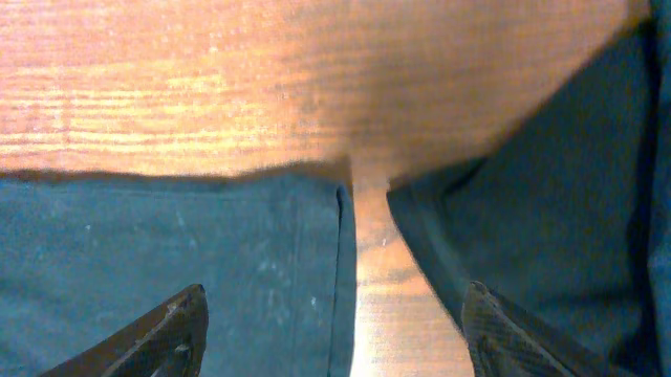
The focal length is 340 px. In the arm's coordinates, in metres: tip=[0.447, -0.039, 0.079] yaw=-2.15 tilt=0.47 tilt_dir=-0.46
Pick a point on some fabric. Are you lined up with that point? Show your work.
Fabric: at (525, 220)
Going straight down, the gripper lands at: (343, 258)
Error right in the image ≈ 0.093 m
Error up in the image ≈ 0.021 m
Image right, in the arm's axes = (cos(yaw), sin(yaw)) = (cos(-2.15), sin(-2.15)) = (-0.547, -0.837)
Image up, in the arm's axes = (-sin(yaw), cos(yaw)) = (0.837, -0.547)
Move = error right × image right + error up × image up = 0.093 × (-0.547, -0.837) + 0.021 × (0.837, -0.547) = (-0.033, -0.089) m
Goal = tip + move = (0.447, -0.039) + (-0.033, -0.089) = (0.414, -0.128) m
Length of the move = √((-0.033)² + (-0.089)²) = 0.095 m
Lined up (within 0.02 m)? 0.095 ≥ 0.02, so no
